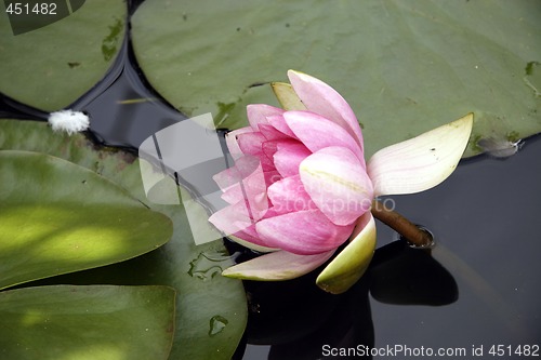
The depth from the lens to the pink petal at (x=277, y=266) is 400 mm.
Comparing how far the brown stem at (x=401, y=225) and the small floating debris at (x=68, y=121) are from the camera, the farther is the small floating debris.
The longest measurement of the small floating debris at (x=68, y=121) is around 22 mm.
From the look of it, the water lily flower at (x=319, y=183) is 367 mm from the camera.
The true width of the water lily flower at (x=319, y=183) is 120 mm.
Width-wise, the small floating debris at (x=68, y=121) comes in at 13 mm.
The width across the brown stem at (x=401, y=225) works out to 7 mm.
